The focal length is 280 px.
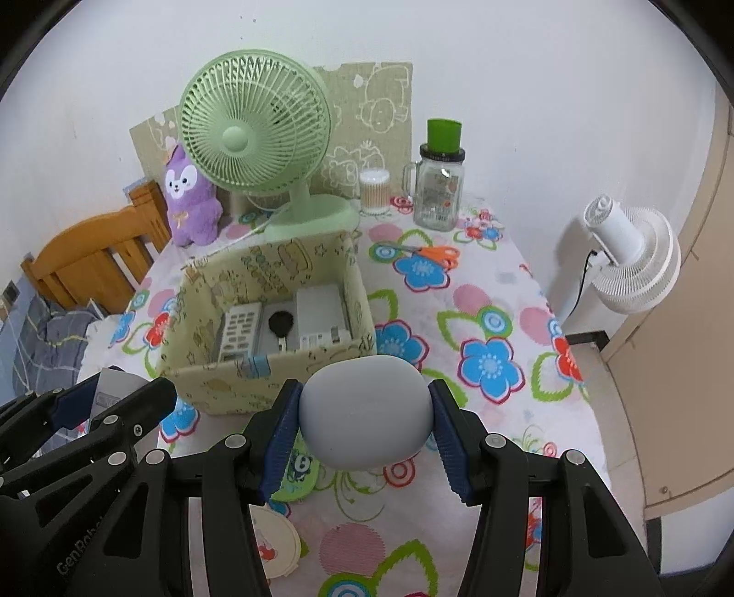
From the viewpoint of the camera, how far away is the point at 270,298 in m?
0.34

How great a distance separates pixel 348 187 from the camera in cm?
54.1

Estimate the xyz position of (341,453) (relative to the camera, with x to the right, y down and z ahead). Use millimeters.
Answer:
(-9, 54, 100)

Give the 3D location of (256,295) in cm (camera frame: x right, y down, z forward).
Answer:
(-13.6, -2.4, 33.5)

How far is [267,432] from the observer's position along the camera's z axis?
8.1 centimetres

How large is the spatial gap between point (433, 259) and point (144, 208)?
62.9 centimetres

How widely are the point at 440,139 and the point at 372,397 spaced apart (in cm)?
38.6

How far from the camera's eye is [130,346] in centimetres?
33.4

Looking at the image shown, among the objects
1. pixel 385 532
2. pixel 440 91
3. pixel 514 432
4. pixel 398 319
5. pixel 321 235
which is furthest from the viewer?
pixel 440 91

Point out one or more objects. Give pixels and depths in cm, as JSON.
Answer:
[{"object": "pale rounded case", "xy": [365, 411], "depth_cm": 10.2}, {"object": "floral tablecloth", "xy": [486, 367], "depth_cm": 29.0}, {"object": "scissors", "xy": [426, 255], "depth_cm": 41.6}]

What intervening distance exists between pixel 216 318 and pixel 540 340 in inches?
16.13

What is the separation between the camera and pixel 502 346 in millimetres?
305

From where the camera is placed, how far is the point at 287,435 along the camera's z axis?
3.67 inches

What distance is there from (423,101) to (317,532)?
25.00 inches

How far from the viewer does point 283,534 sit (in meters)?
0.18

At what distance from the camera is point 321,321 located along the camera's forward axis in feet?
0.98

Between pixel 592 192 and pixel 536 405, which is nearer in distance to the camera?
pixel 536 405

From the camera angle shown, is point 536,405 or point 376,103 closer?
point 536,405
